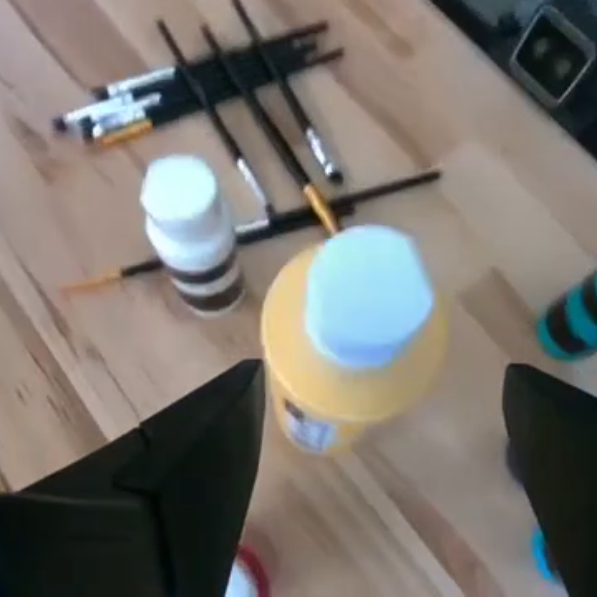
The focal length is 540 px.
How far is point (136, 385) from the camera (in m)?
0.261
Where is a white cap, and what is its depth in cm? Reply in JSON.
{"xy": [368, 292], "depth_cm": 11.2}
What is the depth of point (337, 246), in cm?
11.6
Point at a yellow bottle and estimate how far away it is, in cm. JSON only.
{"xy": [355, 322], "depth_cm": 11.0}
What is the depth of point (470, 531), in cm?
25.2
